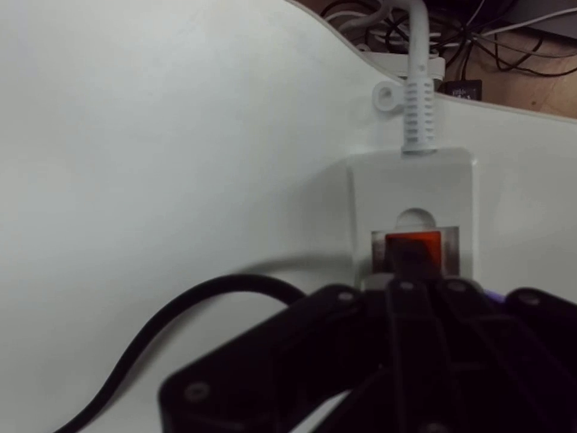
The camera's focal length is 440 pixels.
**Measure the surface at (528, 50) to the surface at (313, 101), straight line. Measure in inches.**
Around 33.4 inches

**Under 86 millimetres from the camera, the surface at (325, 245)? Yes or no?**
No

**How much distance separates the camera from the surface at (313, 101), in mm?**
Around 197 millimetres

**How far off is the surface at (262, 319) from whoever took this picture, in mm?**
Around 224 millimetres

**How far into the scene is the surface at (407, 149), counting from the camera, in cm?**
Around 17.4 centimetres

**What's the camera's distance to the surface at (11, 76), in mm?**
Around 211 millimetres

